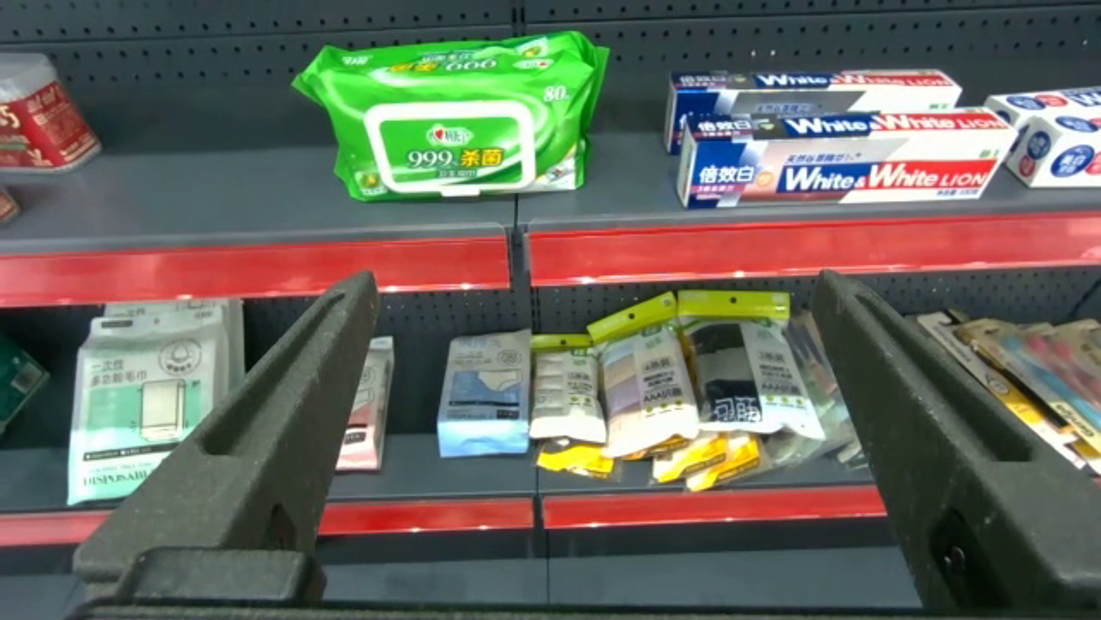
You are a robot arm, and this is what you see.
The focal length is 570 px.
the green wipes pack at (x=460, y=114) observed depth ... 38.7 cm
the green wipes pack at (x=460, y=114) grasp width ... 10.9 cm
